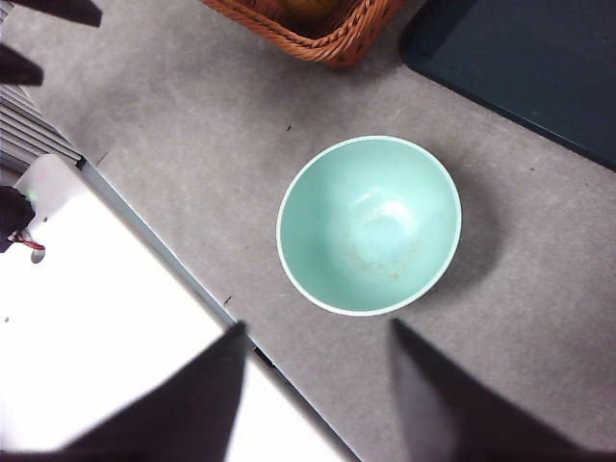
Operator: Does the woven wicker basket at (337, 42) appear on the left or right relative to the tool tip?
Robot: Right.
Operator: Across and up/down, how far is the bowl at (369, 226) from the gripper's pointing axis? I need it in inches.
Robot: Right: 1.6 in, down: 1.8 in.
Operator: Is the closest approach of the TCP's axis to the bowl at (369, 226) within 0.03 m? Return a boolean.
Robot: False
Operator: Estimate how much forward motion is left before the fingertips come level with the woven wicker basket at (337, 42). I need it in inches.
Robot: Roughly 9.4 in.
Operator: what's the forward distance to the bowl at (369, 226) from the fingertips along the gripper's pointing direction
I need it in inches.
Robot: Roughly 8.1 in.
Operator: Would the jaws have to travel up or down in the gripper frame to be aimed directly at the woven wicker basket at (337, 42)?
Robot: Up.
